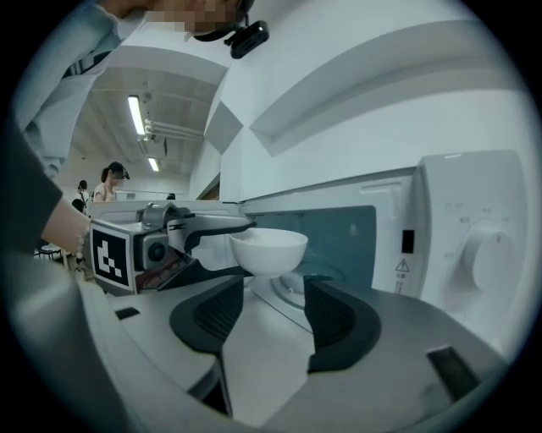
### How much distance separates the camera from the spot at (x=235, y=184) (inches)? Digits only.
24.9

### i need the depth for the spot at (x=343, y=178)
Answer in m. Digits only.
0.130

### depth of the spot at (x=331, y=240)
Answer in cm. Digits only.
39.6

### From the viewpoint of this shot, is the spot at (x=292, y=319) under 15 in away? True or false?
True.

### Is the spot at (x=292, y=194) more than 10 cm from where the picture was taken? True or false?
True.

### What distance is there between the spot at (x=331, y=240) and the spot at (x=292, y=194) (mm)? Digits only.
288

